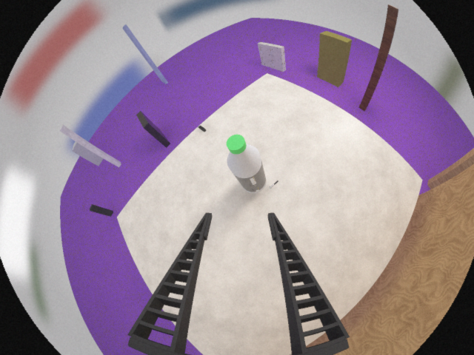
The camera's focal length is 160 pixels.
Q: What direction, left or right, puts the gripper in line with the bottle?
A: Right.
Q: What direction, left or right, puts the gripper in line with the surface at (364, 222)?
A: Right.
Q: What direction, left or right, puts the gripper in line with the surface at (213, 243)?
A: Left.
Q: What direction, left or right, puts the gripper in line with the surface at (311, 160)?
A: Right.
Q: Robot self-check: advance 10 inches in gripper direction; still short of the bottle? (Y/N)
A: N.
